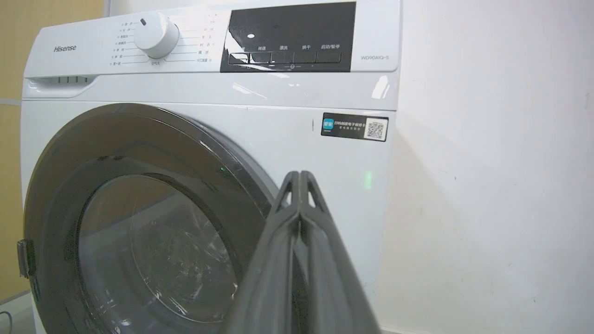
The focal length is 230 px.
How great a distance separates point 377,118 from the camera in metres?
0.22

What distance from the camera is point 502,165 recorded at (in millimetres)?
630

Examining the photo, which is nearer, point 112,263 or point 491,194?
point 112,263

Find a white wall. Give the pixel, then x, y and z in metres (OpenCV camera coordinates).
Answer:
(487, 185), at (0.554, 0.057, 0.643)

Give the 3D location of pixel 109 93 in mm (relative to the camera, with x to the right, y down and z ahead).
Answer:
(-256, -99, 304)

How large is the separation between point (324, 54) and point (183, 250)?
353mm

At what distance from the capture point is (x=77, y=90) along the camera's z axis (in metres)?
0.33

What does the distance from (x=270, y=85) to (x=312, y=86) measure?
0.05m

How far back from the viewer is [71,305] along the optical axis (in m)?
0.35

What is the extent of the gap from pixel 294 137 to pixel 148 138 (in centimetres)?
16.6

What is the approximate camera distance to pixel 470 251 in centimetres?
66.4

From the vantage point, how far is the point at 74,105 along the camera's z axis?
1.064 feet

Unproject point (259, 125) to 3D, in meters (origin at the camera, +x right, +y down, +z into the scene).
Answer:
(-0.040, -0.045, 0.251)

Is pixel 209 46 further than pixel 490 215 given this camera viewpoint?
No

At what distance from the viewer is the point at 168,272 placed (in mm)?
376

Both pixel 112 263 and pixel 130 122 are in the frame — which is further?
pixel 112 263

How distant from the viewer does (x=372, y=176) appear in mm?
225

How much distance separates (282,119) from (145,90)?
0.19m
